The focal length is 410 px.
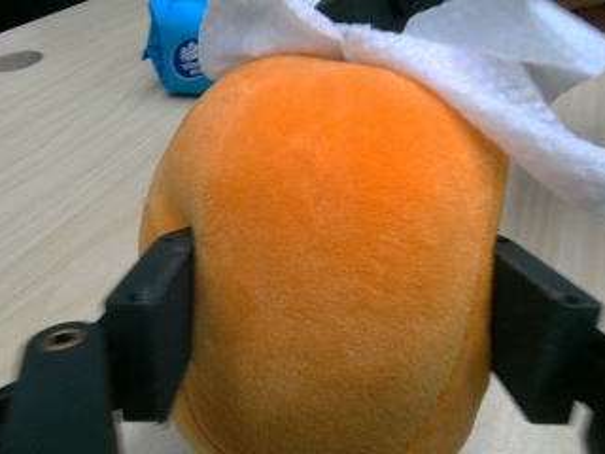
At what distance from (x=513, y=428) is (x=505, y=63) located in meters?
0.121

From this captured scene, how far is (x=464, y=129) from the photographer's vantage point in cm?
8.4

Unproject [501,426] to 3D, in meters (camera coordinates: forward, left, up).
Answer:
(0.145, -0.070, -0.070)

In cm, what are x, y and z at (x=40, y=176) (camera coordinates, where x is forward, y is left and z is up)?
(25.1, 16.4, 3.1)

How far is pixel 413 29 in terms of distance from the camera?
0.116 metres

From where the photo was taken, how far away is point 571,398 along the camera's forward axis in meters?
0.072

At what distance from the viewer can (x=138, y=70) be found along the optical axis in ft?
1.180

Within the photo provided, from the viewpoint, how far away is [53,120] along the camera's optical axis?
0.988ft

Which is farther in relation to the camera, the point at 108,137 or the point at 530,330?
the point at 108,137

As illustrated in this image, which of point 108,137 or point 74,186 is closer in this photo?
point 74,186

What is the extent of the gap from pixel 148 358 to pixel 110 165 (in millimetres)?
226

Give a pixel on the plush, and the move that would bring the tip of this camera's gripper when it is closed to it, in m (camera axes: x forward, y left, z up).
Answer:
(328, 235), offset (-0.039, 0.002, 0.006)

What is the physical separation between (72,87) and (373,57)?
0.331 meters

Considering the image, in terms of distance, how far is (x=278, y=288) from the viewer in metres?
0.075

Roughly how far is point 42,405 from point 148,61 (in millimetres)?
383

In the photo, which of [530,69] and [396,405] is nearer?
[396,405]

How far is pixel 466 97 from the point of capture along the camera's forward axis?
0.278 feet

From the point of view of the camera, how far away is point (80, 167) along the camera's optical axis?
0.257m
